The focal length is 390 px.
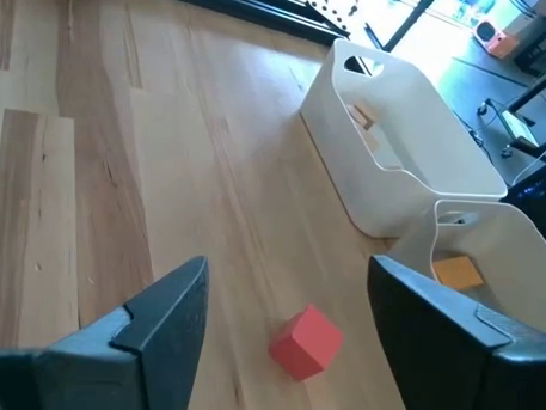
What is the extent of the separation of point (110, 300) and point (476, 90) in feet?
13.935

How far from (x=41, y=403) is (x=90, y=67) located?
342 mm

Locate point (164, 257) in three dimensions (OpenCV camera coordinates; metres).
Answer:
(-0.072, 0.035, 0.252)

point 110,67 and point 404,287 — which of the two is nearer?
point 404,287

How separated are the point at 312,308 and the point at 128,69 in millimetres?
260

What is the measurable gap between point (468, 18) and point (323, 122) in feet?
17.106

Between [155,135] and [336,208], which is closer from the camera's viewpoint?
[155,135]

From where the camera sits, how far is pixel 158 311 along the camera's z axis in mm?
71

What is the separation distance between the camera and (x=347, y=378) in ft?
0.874

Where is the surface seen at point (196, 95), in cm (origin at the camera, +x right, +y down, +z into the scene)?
(-7.3, -10.5, 36.8)

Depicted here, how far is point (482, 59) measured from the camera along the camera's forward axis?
4.458 m

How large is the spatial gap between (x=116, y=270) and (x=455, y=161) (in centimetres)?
35.9

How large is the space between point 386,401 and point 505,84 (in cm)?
496.8

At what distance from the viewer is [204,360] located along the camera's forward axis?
0.741 ft

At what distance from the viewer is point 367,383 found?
27.1cm

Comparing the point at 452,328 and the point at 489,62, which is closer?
the point at 452,328

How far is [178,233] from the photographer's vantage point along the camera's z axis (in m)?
0.268

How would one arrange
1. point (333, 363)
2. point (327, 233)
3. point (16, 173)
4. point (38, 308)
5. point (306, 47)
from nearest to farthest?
point (38, 308) < point (16, 173) < point (333, 363) < point (327, 233) < point (306, 47)

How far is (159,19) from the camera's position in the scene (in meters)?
0.412

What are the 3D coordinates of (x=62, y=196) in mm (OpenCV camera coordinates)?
(-135, -5, 242)

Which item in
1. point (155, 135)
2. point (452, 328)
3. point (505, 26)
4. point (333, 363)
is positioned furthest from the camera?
point (505, 26)

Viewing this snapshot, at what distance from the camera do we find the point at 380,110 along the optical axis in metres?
0.485

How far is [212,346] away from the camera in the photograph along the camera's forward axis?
0.233 metres
